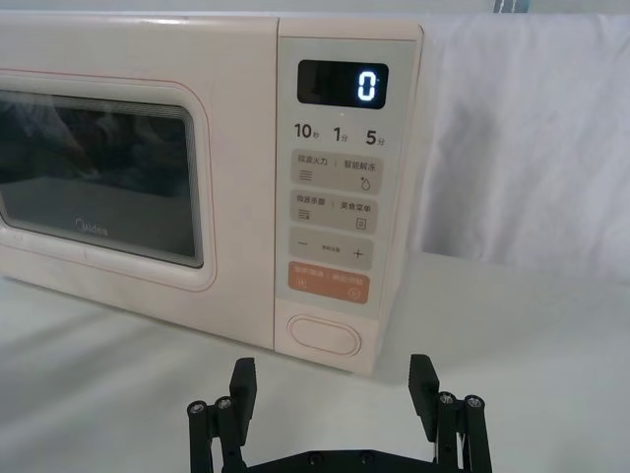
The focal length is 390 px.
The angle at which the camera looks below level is 25°.
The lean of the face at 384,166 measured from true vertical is 1°.
